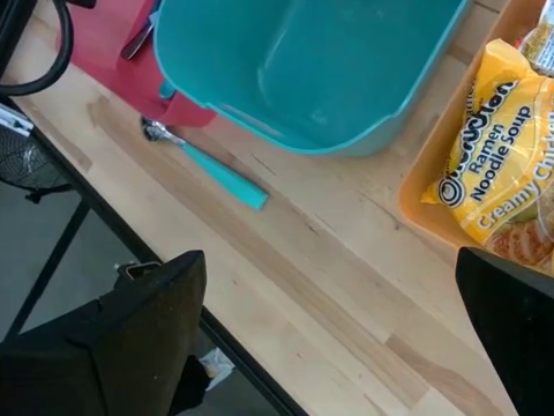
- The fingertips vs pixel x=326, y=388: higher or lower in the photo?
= higher
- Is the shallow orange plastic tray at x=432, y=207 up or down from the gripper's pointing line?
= down
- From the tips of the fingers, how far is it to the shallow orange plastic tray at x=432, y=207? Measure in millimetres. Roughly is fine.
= 190
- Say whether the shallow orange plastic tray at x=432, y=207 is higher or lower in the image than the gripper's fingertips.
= higher
